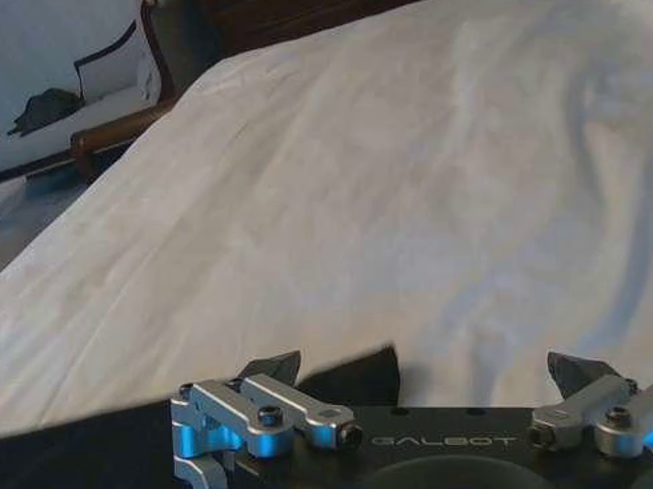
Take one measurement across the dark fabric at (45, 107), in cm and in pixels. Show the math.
Real size ~ 41.5 cm
Endpoints: (15, 122), (75, 94)
Size in pixels = sqrt((75 - 15)**2 + (122 - 94)**2) = 66 px
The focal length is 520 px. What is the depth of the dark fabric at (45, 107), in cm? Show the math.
Depth = focal length * real size / size in pixels = 520 * 41.5 / 66 = 327.0 cm
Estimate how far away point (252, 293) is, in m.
0.508
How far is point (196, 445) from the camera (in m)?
0.166
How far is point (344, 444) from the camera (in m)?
0.130
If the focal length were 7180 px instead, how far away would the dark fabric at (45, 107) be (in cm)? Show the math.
Depth = focal length * real size / size in pixels = 7180 * 41.5 / 66 = 4514.7 cm
